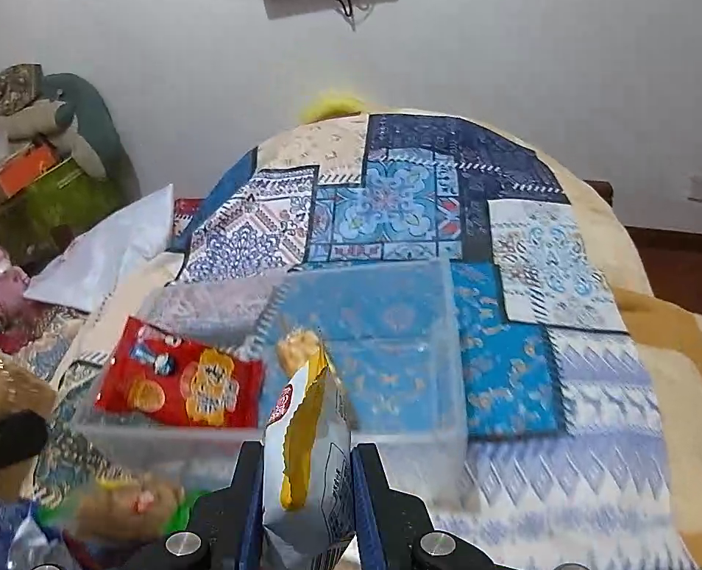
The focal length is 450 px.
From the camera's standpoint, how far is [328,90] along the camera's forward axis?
1406mm

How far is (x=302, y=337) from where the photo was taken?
12.84 inches

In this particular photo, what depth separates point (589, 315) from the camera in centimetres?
37.5

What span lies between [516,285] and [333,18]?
119.3 cm

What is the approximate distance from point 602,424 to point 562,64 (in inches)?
50.86

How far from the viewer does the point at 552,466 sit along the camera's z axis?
251 mm

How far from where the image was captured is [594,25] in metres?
1.065

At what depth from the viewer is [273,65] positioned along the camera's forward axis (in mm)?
1377

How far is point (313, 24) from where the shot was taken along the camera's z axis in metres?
1.271

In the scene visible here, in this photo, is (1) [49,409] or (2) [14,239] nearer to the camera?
(1) [49,409]

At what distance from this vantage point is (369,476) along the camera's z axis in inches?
3.80

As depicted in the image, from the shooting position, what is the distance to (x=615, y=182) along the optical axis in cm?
134.9

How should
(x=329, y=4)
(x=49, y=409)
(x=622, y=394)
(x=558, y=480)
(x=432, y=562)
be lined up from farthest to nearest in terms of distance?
(x=329, y=4), (x=622, y=394), (x=558, y=480), (x=49, y=409), (x=432, y=562)

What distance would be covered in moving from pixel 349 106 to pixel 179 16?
67.8cm

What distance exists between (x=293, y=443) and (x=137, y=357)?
0.258m

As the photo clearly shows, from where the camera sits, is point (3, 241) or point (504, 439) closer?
point (504, 439)

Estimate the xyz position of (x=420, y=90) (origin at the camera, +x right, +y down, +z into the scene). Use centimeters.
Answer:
(22.8, -61.9, 134.7)

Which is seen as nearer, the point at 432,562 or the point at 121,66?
the point at 432,562

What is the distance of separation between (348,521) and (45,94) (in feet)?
6.465

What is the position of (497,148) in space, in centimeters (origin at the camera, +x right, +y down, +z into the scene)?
(22.6, -21.2, 65.4)

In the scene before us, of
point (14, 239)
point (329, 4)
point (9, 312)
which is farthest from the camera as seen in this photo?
point (14, 239)

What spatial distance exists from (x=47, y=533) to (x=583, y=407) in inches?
14.51

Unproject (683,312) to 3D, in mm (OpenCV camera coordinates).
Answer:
(326, 13, 359)
